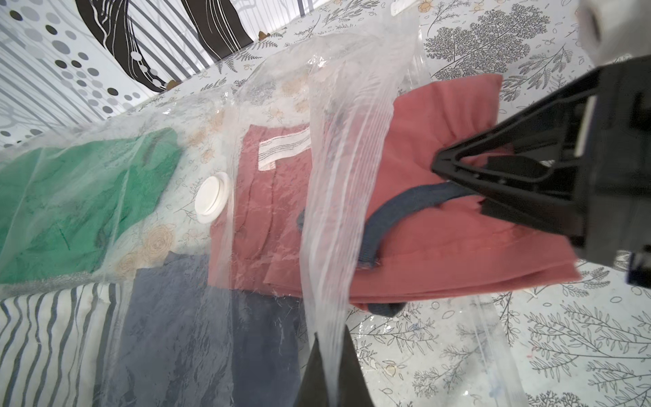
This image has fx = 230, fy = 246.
<question>How far does the valve disc at 212,198 extend at its longest in mm? Digits only.</question>
<answer>56</answer>
<question>closer one? the valve disc at 212,198 / the green open-weave garment at 71,198</question>
<answer>valve disc</answer>
<question>Give me the range from the camera to the white sewn-in label at 284,148. Measure in mm. Digits only.</question>
<answer>253</answer>
